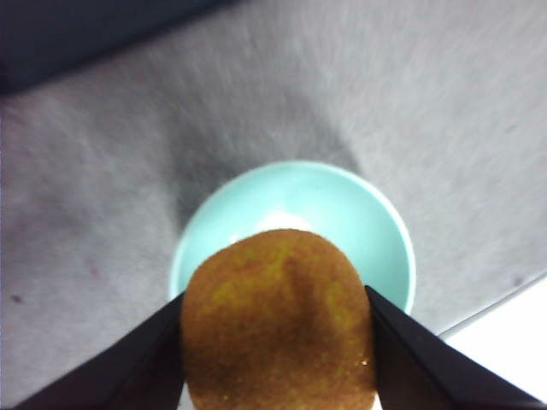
Depth-wise, which is further back, the golden fruit near 278,325 or pixel 64,96? Pixel 64,96.
Depth-wise, which is further back, the bowl near 376,222 or pixel 129,347? The bowl near 376,222.
Depth-wise, which is further back, pixel 164,363 or pixel 131,170? Pixel 131,170.
How far back from the lens is pixel 58,213? 21.9 centimetres.
